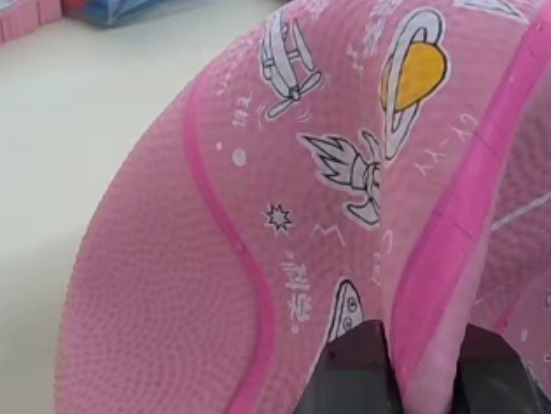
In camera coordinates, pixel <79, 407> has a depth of 13.9 centimetres.
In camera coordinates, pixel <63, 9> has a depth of 45.4 centimetres.
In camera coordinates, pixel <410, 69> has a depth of 9.8 centimetres.
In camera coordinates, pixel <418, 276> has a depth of 7.6 centimetres.
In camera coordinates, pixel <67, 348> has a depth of 14.7 centimetres.
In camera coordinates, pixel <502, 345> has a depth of 8.0 centimetres.
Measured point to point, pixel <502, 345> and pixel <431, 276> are 1.4 centimetres apart.
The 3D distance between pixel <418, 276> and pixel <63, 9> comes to 42.5 centimetres.
